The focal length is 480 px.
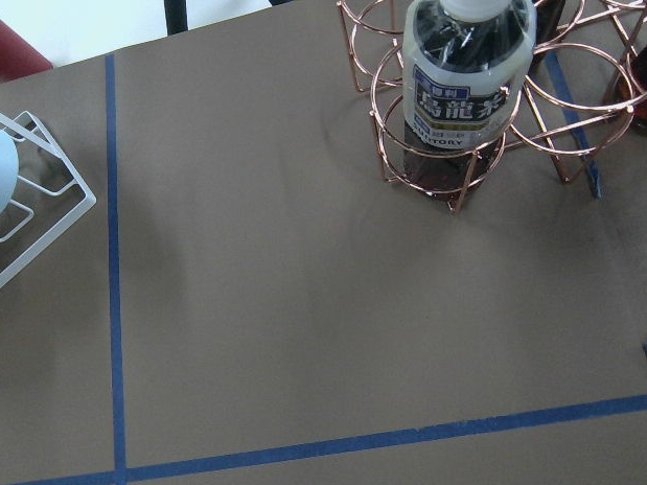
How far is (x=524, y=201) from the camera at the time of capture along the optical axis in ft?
1.238

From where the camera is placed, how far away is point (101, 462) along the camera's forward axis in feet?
1.278

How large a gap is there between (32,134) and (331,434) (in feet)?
1.209

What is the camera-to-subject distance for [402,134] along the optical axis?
410mm

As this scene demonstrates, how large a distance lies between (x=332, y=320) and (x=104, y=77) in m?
0.340

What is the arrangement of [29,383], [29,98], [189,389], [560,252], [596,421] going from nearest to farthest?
[596,421] < [560,252] < [189,389] < [29,383] < [29,98]

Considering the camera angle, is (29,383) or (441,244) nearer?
(441,244)

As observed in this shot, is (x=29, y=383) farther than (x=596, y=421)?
Yes

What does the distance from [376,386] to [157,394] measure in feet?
0.587

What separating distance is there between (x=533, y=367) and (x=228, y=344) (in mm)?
232

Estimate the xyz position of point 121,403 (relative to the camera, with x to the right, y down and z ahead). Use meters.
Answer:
(-0.166, 0.133, 0.398)

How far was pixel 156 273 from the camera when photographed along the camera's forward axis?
0.422 metres

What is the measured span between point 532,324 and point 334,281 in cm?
15.0

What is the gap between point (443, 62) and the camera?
22.0 centimetres

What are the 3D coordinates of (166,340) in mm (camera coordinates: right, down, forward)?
(-131, 82, 405)

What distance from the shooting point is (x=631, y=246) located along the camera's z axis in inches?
13.94

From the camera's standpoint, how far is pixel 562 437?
332 mm

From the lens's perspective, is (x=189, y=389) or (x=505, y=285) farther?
(x=189, y=389)

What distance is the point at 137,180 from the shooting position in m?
0.450

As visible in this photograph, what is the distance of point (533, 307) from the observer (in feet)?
1.170

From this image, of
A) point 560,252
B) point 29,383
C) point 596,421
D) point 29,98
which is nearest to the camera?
point 596,421

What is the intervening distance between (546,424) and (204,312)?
0.892 feet

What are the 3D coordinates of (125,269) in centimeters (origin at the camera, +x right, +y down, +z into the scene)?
(-17.5, 2.4, 42.9)
